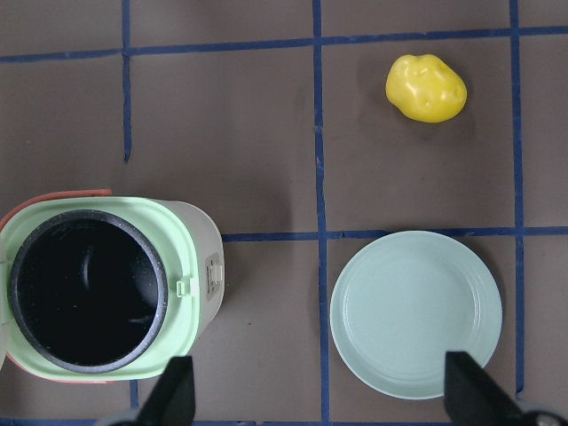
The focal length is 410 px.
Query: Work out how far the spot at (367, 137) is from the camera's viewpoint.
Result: ~50.9 cm.
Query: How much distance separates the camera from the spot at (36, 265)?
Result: ~36.3 cm.
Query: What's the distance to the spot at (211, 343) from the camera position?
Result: ~52.7 cm.
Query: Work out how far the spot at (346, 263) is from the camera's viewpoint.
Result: ~51.4 cm.
